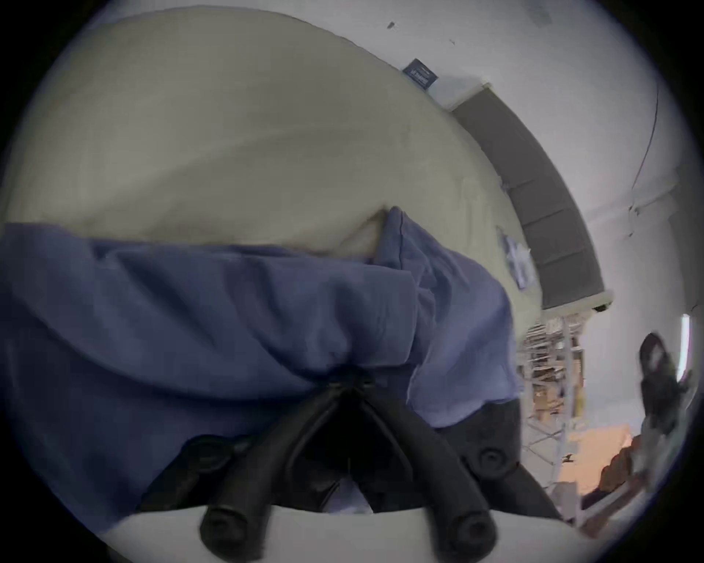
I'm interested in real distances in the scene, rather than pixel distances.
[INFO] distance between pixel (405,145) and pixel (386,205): 14.3 cm
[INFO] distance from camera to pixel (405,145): 24.1 cm
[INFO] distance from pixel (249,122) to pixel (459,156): 51.3 cm
